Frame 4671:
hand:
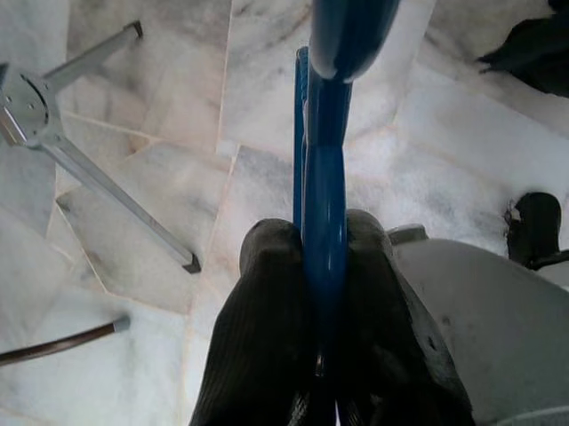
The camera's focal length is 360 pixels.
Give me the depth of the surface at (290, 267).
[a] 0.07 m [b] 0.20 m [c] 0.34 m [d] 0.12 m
[a] 0.07 m
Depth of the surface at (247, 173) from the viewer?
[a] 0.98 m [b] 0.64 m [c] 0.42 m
[b] 0.64 m
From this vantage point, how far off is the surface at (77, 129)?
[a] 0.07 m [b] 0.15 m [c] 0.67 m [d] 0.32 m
[c] 0.67 m
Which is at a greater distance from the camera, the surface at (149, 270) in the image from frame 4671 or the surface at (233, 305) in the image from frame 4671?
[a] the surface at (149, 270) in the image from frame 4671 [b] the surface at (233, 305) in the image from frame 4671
[a] the surface at (149, 270) in the image from frame 4671
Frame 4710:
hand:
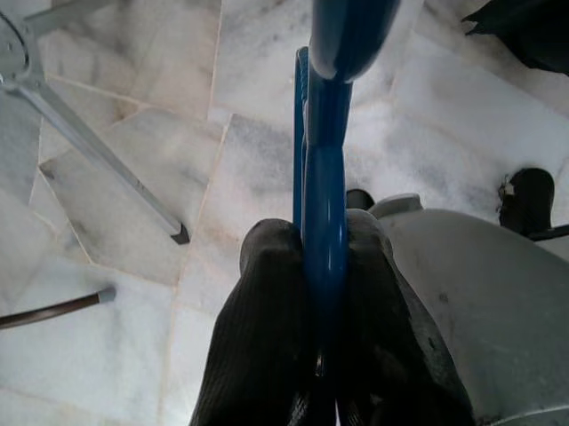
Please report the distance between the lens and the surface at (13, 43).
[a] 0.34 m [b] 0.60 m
[a] 0.34 m
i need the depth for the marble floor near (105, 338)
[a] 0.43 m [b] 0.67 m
[b] 0.67 m
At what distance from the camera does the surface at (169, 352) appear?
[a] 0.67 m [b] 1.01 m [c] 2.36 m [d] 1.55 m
[a] 0.67 m
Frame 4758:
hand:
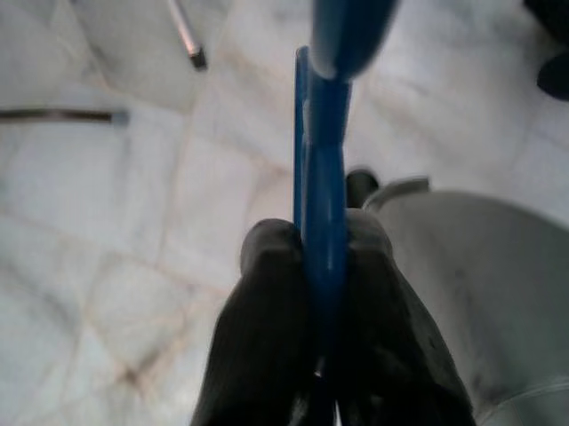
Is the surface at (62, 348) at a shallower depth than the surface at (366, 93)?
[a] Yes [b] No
[b] No
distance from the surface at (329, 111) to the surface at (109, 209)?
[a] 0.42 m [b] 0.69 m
[b] 0.69 m
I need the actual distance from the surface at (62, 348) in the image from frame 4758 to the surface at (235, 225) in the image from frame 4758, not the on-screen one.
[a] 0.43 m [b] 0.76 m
[a] 0.43 m
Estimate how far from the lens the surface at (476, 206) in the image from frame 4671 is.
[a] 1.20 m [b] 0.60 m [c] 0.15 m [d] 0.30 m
[b] 0.60 m
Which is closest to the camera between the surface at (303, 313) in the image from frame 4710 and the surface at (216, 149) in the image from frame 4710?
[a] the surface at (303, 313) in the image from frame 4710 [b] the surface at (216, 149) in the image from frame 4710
[a] the surface at (303, 313) in the image from frame 4710
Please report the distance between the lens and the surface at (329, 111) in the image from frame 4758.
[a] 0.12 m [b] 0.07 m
[b] 0.07 m
